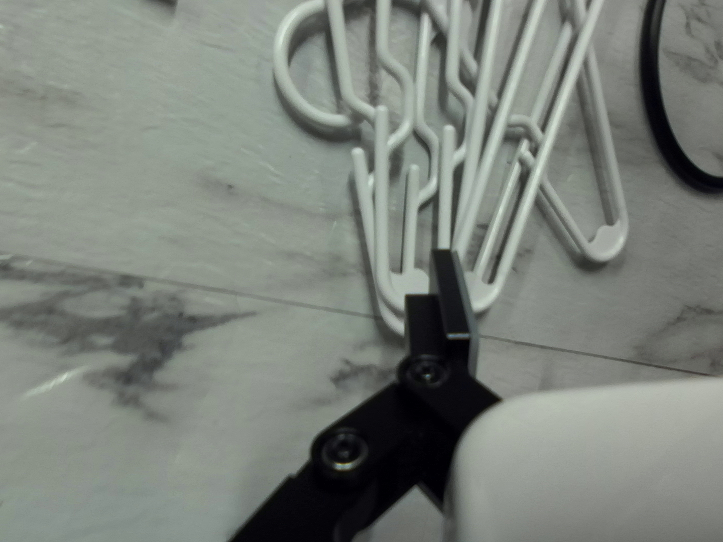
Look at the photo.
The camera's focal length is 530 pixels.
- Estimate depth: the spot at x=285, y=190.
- Around 20.5 centimeters.
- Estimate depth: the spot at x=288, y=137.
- Around 20.3 centimeters.
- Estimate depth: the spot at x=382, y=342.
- Around 23.4 centimeters.
